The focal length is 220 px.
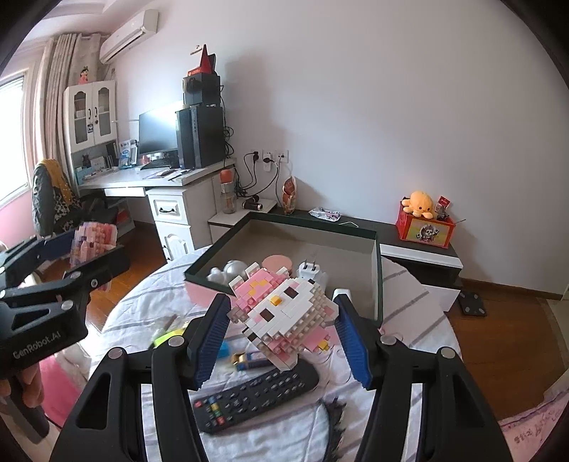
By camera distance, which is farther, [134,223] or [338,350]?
[134,223]

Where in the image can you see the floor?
(498, 334)

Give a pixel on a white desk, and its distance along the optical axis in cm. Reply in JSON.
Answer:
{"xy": [156, 181], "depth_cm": 99.9}

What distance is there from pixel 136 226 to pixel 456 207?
9.655 ft

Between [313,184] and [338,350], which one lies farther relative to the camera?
[313,184]

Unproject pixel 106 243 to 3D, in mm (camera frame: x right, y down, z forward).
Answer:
(-124, 0, 121)

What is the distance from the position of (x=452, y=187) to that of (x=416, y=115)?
1.582ft

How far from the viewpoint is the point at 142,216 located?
6.605 feet

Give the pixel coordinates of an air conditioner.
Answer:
(130, 34)

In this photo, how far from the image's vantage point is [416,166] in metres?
1.034

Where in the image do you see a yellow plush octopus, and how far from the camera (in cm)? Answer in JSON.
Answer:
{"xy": [421, 204], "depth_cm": 96.2}

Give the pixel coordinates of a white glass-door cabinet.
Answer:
(94, 110)

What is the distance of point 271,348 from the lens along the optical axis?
0.084 meters

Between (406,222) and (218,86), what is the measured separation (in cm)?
134.3

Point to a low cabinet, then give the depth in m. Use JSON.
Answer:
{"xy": [420, 248], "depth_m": 1.002}

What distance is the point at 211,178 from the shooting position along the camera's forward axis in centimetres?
116.3

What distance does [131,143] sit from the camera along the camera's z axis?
155.6 cm

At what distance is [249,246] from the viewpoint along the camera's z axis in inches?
17.74

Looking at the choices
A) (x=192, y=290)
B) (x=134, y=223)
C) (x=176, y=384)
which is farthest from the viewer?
(x=134, y=223)

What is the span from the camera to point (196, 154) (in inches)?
42.62

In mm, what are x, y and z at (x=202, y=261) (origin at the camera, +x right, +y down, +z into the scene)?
(-123, 28, 335)

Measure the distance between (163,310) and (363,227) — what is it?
1137 millimetres

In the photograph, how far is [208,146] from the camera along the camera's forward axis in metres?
1.121
